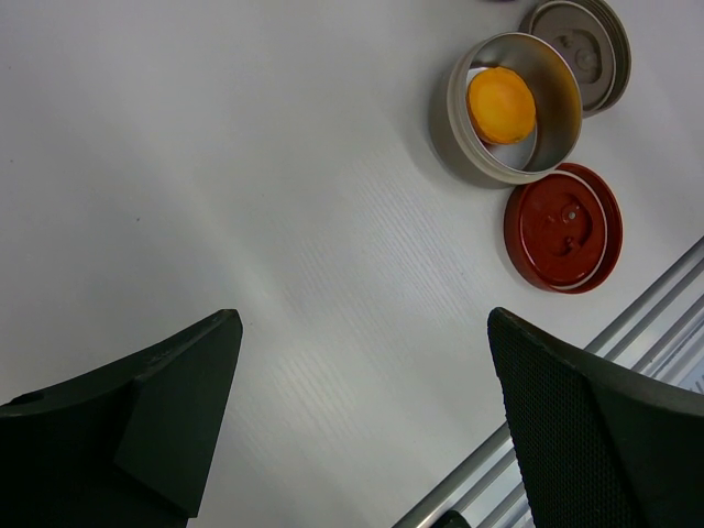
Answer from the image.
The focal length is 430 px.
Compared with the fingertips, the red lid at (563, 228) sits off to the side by 18.4 cm to the right.
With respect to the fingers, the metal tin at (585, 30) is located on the right.
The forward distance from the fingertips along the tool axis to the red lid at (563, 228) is 19.6 cm.
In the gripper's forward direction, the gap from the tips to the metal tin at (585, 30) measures 35.0 cm.
